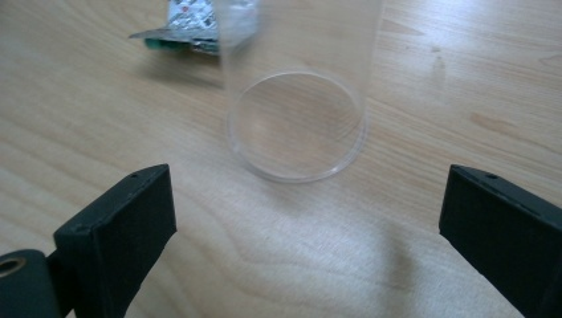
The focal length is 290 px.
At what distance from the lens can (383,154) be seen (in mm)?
133

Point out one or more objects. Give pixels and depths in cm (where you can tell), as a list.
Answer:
- clear cup [298, 100]
- foil packet [192, 25]: 17.1 cm

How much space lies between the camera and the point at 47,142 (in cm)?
14.4

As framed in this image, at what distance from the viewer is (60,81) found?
16.3 cm

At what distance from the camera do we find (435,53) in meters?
0.161

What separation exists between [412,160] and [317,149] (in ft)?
0.143

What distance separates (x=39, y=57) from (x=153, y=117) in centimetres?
9.2

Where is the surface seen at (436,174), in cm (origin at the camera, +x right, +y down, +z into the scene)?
(6.9, 0.7, 12.7)

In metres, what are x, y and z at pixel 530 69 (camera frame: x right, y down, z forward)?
(0.133, -0.047, 0.152)

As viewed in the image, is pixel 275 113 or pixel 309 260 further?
pixel 275 113

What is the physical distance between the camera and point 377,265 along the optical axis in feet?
0.362

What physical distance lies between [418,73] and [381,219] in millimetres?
86

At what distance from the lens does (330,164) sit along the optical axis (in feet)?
0.431

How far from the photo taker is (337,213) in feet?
0.396

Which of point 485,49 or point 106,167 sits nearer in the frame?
point 106,167

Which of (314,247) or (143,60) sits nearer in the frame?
(314,247)

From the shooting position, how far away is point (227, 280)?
11.0cm

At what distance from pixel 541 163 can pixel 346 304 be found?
0.106m
